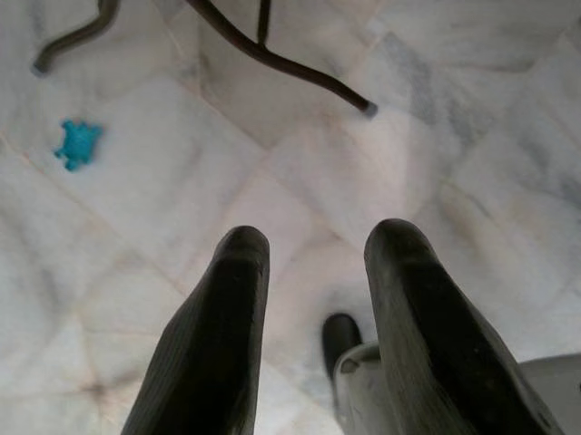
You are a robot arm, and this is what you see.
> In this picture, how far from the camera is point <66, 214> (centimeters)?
65.8 cm.
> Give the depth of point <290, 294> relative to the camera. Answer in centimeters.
64.0 cm.
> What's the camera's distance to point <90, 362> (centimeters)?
63.3 cm.
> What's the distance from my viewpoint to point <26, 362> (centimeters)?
63.4 cm.
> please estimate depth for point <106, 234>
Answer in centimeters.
65.4 cm.
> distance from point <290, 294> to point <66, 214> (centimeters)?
42.8 cm.
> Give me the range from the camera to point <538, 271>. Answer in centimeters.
64.4 cm.
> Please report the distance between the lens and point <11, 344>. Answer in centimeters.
63.7 cm.
